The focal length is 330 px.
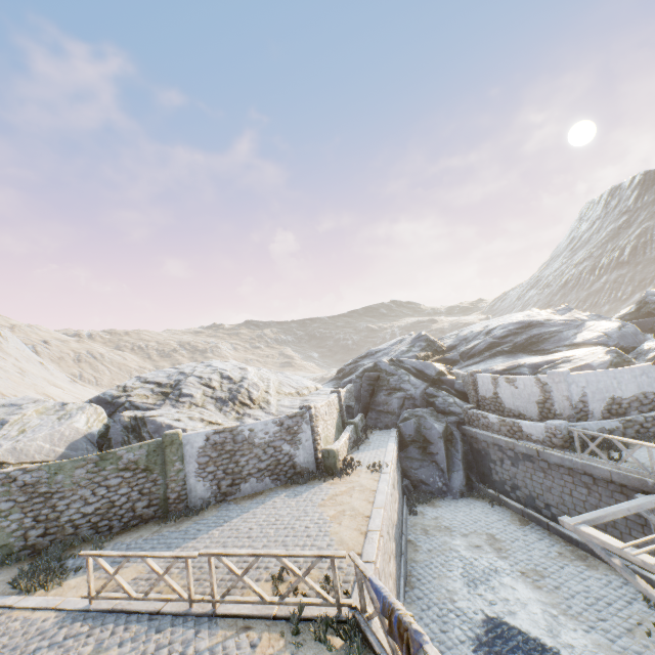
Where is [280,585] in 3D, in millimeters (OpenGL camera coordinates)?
(-1116, -6195, -7852)

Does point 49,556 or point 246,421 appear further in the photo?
point 246,421

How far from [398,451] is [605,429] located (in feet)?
33.1

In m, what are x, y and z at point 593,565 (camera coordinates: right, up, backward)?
(9.36, -8.38, -11.54)

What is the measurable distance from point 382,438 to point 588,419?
33.8 ft

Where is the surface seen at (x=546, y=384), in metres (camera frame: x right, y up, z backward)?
(10.10, -2.63, -15.14)

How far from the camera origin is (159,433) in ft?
50.1

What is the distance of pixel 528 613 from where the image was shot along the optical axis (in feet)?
32.7

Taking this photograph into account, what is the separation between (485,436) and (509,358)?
36.3ft

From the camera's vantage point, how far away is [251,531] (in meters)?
10.7

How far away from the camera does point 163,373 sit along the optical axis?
25.2 meters

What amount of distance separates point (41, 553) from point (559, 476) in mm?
19828

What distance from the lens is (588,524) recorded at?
9.04 m

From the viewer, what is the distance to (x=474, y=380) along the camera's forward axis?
20.3 m

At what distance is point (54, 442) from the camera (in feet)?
47.1

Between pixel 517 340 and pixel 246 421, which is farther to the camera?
pixel 517 340

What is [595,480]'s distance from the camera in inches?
479

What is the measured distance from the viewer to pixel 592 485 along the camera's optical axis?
40.2ft

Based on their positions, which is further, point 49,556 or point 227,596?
point 49,556

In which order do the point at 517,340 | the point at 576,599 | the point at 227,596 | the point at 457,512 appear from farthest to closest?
the point at 517,340 > the point at 457,512 > the point at 576,599 > the point at 227,596

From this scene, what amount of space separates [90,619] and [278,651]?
197 inches

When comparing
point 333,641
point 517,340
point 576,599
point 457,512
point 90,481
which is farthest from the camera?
point 517,340

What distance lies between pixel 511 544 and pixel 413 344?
61.9 ft
